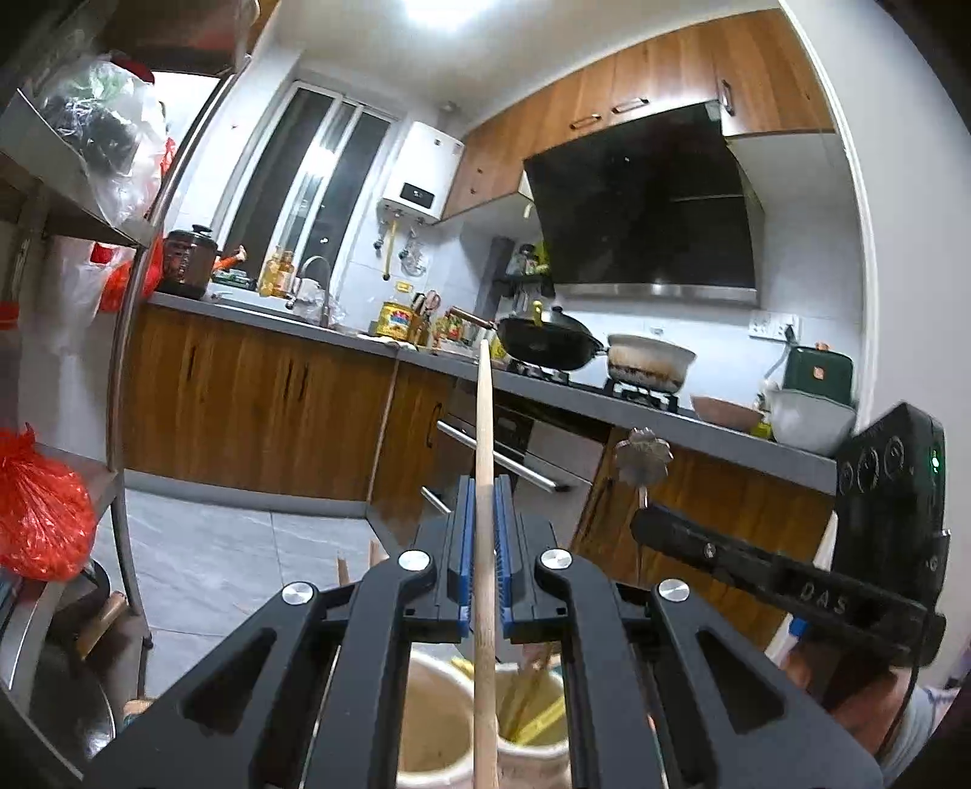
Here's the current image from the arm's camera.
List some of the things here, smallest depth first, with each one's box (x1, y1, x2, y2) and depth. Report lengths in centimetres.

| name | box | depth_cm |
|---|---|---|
| brown bowl | [691, 395, 762, 433] | 59.0 |
| white cooking pot | [608, 334, 696, 393] | 82.8 |
| black range hood | [525, 104, 757, 303] | 98.6 |
| black wok | [450, 301, 606, 371] | 111.7 |
| white water heater | [381, 122, 464, 224] | 176.0 |

